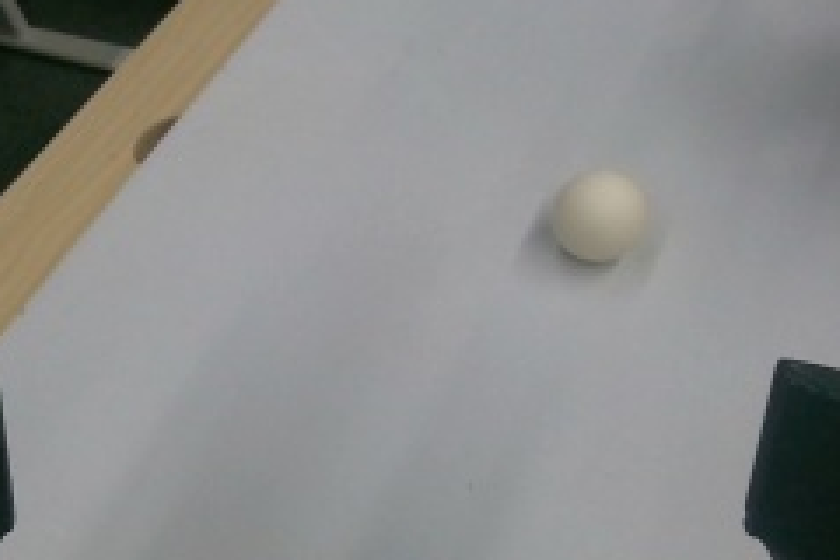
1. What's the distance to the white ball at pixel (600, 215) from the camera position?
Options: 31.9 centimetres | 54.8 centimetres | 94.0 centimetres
31.9 centimetres
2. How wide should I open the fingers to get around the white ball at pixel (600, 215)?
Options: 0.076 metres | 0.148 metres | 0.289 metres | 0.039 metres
0.039 metres
